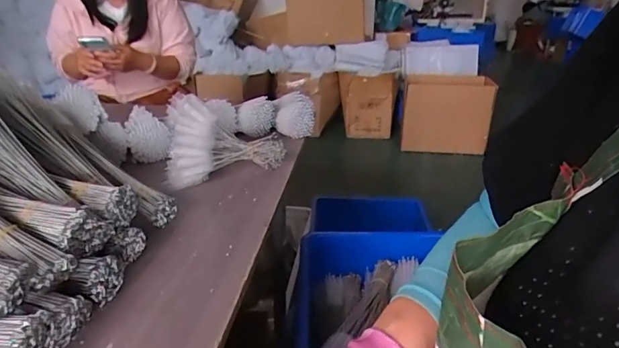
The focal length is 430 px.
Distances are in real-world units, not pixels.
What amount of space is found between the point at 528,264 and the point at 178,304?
14.16 inches

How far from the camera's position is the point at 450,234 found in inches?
14.37

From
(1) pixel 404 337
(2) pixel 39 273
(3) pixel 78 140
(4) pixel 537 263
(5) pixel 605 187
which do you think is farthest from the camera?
(3) pixel 78 140

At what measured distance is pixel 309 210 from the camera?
5.039 ft

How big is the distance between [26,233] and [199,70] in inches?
98.80

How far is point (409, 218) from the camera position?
1.555 m

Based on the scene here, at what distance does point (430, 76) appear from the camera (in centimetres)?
252.2

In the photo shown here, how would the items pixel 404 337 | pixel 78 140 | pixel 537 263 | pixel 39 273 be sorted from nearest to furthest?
pixel 537 263
pixel 404 337
pixel 39 273
pixel 78 140

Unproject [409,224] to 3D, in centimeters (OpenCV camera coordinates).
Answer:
(36.4, 18.4, 155.4)

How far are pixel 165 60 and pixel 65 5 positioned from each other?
46.7 centimetres

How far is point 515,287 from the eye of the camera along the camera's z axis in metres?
0.231

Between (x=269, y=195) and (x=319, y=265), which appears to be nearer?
(x=269, y=195)

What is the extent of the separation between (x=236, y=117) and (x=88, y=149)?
0.357 meters

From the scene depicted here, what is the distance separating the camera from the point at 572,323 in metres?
0.200

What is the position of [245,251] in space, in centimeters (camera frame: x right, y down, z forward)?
(-8.4, 10.2, 56.2)

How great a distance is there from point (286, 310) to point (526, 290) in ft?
3.166

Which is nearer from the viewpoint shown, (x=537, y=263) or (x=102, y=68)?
(x=537, y=263)

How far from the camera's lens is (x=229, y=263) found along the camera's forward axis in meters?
0.537

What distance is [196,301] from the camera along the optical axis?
0.467 meters

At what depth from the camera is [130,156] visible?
828 mm

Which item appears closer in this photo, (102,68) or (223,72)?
(102,68)

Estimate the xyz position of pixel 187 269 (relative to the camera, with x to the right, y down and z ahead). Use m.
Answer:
(-0.147, 0.115, 0.517)

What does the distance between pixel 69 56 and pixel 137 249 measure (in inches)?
50.03
